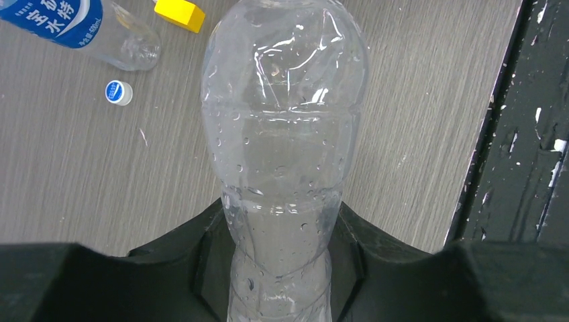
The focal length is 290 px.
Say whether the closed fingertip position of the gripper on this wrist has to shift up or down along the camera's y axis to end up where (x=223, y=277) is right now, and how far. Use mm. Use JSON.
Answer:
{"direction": "down", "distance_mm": 24}

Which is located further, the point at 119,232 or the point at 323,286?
the point at 119,232

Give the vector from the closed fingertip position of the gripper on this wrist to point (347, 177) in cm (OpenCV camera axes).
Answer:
(7.2, -0.1, 16.4)

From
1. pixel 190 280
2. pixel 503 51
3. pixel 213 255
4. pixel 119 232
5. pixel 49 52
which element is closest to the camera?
pixel 190 280

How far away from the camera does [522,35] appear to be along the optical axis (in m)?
0.274

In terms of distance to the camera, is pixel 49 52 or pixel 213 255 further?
pixel 49 52

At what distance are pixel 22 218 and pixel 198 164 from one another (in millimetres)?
303

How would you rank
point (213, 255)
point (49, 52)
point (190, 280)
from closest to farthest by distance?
point (190, 280)
point (213, 255)
point (49, 52)

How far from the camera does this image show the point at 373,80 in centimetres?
30.6

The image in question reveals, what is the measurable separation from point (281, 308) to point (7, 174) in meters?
0.534

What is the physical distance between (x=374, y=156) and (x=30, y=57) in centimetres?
50.0

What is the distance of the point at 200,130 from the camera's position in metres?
0.354

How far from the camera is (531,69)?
10.68 inches

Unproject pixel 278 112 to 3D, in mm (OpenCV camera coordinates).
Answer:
(-2, -13, 78)

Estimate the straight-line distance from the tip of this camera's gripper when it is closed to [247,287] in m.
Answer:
0.059

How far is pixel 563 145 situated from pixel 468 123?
81mm

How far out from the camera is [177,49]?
36.1cm

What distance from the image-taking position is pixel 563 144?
26.5cm

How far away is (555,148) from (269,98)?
31.8 centimetres

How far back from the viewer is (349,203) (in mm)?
313

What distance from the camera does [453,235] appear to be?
0.289 metres

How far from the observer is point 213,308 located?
91 millimetres

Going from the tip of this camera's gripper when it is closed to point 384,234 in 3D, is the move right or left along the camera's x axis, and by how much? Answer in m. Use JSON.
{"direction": "right", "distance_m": 0.034}

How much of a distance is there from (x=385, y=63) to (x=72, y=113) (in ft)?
1.366

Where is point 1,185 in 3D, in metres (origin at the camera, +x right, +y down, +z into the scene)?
(-0.429, 0.036, 0.434)

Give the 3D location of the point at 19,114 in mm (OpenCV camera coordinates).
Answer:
(-391, -70, 424)

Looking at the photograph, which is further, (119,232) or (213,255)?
(119,232)
